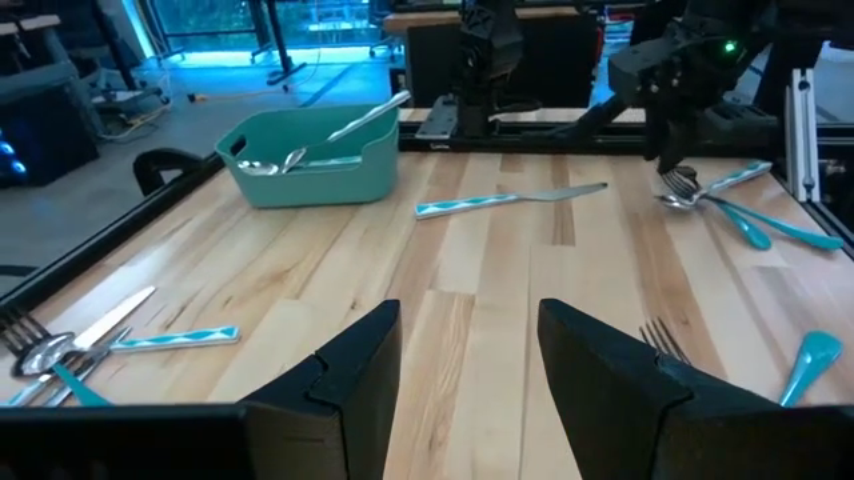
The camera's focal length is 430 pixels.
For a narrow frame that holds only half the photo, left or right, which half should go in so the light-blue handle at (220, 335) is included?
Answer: left
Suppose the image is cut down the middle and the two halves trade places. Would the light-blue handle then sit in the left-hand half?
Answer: no
